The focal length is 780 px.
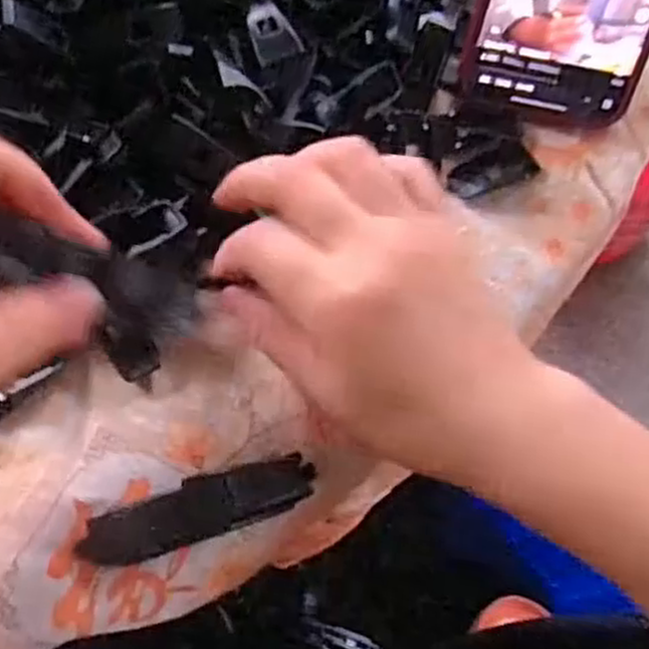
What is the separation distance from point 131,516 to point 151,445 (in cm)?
2.9

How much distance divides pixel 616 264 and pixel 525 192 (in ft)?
2.95

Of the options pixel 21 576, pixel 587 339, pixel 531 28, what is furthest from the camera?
pixel 587 339

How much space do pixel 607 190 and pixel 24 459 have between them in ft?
0.88

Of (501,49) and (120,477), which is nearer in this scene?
(120,477)

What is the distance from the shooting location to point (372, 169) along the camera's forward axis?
0.26m

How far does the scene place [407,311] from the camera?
0.807ft

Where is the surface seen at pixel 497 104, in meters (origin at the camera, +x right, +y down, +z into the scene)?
(0.078, -0.100, 0.356)

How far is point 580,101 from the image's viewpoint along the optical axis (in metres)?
0.35

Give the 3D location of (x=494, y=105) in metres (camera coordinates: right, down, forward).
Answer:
(0.076, -0.100, 0.356)

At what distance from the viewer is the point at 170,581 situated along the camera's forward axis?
270 millimetres

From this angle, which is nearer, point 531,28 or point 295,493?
point 295,493

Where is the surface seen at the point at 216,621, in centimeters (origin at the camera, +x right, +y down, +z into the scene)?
(-13.1, 34.8, 93.6)

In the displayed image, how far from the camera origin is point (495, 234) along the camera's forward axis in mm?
335

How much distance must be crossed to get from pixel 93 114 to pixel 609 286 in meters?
1.01

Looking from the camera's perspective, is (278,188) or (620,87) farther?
(620,87)

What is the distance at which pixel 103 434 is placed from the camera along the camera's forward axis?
0.28m

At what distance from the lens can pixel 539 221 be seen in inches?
13.46

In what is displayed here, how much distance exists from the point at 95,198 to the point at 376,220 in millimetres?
111

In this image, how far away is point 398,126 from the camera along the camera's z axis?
13.64 inches

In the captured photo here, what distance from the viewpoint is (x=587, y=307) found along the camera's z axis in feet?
3.78

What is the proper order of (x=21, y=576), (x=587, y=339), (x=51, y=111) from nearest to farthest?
(x=21, y=576) < (x=51, y=111) < (x=587, y=339)

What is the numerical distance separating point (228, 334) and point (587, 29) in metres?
0.20
